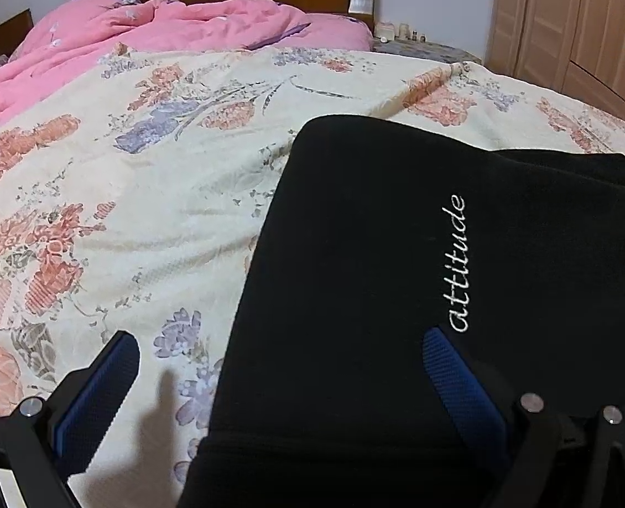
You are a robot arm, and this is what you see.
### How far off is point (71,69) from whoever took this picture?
~0.559 meters.

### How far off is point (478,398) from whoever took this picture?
~0.077 meters.

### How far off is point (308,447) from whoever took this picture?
~0.086 meters.

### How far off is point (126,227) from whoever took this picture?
~0.182 meters.

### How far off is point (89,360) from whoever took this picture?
~0.125 meters.

